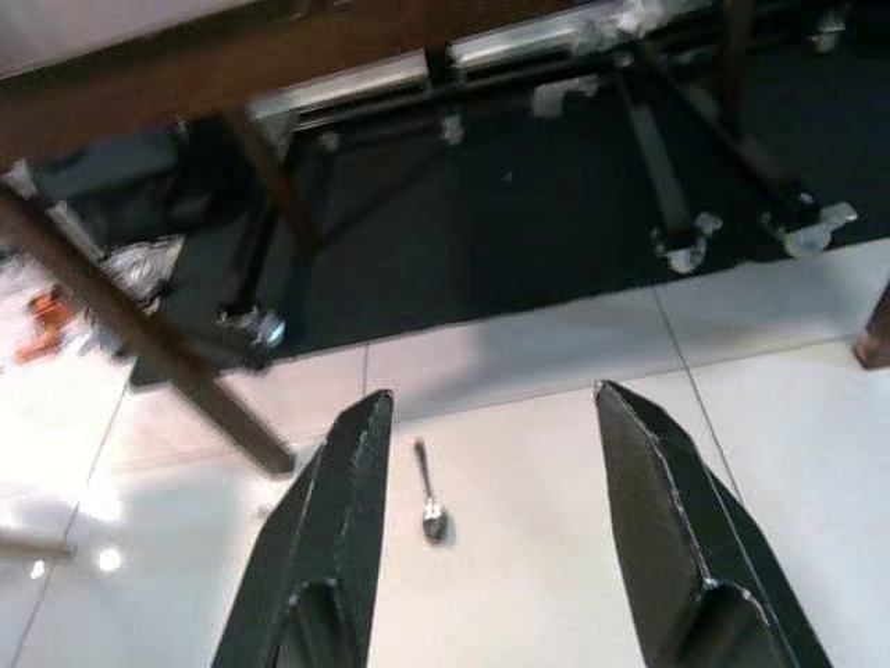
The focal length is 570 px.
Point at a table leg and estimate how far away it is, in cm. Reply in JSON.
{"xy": [29, 228], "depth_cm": 52.5}
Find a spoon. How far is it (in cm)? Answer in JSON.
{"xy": [434, 514], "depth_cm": 80.0}
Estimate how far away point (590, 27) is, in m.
1.27
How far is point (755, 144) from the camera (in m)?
0.97
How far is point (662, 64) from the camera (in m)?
1.22
